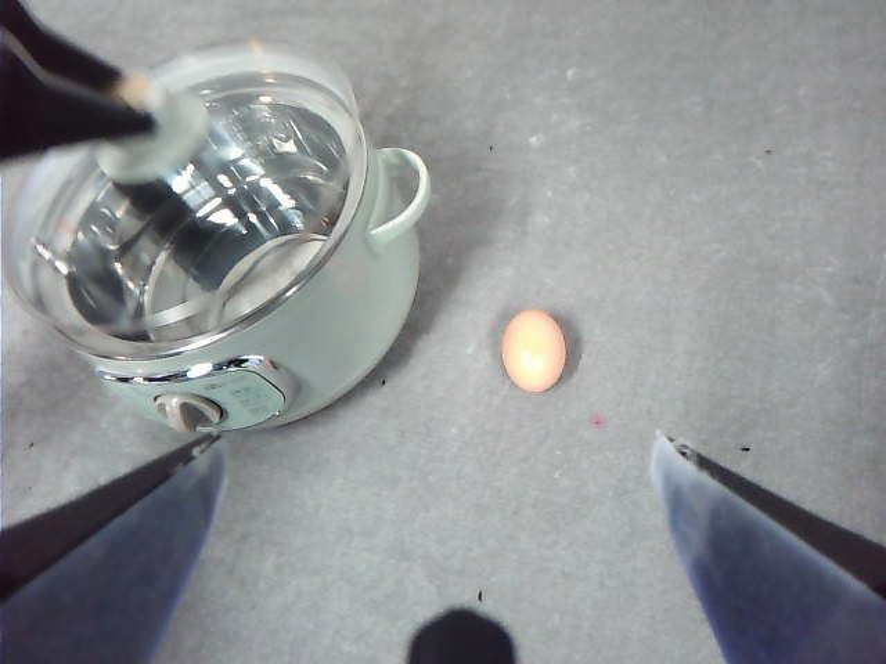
Report the vector from the camera to the lid as three numbers in m, with axes x right, y down, z forward. (-0.226, -0.050, 0.457)
Give the egg's coordinates in the camera frame, in m, with axes x right, y down, z forward. (0.052, 0.010, 0.408)
